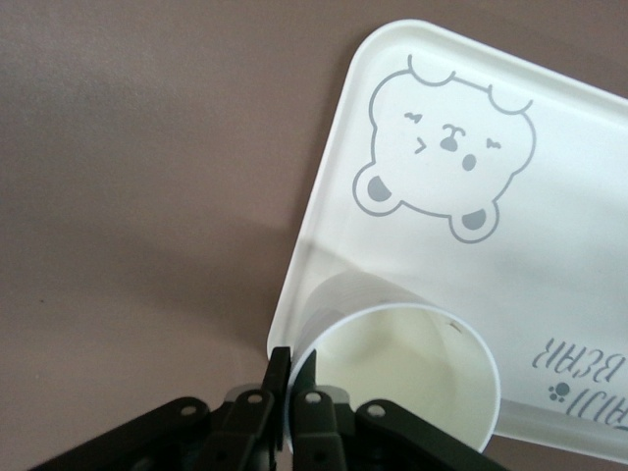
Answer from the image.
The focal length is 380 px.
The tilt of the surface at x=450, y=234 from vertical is 89°.
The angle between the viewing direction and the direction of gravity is 12°.
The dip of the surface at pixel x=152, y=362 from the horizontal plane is 0°.
